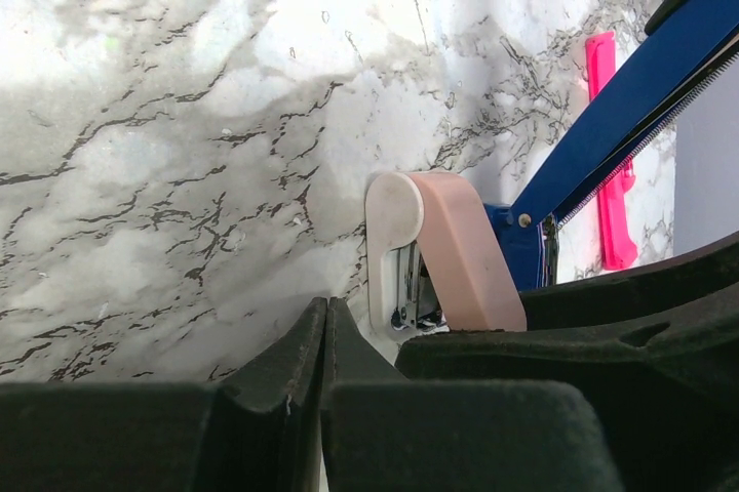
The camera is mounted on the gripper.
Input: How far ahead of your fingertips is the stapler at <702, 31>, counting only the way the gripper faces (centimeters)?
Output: 6.7 centimeters in the pointing direction.
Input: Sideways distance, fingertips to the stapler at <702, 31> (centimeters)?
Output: Approximately 12.5 centimeters right.
